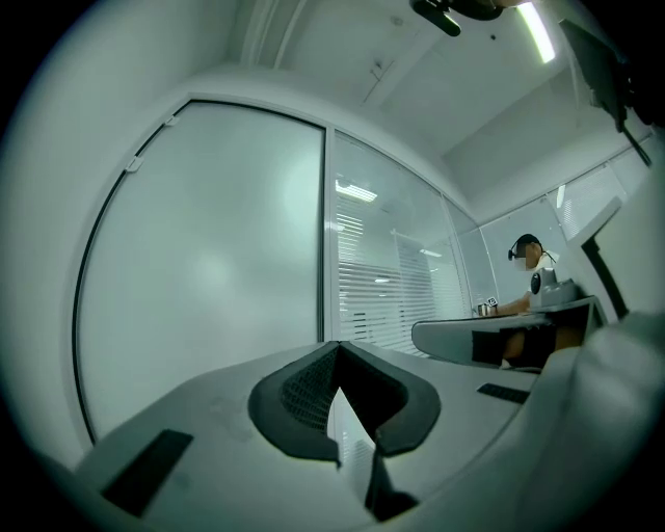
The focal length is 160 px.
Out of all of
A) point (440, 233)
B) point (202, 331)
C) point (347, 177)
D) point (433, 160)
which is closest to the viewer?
point (202, 331)

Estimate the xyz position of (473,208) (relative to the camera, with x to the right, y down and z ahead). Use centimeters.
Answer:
(218.2, -89.3, 193.5)

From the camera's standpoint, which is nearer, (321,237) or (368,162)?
(321,237)

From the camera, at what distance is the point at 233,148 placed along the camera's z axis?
1.708 feet

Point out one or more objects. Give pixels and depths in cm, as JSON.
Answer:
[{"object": "door", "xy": [209, 261], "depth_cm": 40.0}]

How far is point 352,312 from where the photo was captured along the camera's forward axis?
0.565 metres

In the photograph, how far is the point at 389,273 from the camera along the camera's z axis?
0.706 metres

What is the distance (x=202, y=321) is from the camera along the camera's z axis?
13.80 inches

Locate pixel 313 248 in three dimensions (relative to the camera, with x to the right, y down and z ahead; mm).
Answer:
(-80, -58, 567)

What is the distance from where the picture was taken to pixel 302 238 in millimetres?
560

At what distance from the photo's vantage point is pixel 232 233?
45.2 centimetres

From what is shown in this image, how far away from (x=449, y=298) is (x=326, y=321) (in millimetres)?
910

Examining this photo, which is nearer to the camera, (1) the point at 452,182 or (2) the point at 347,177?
(2) the point at 347,177

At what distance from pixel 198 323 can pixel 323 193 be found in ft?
2.141

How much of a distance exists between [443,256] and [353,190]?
0.804 m

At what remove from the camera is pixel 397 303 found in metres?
0.683

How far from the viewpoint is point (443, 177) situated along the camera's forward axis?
1.630 metres

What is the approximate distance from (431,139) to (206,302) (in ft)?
10.626
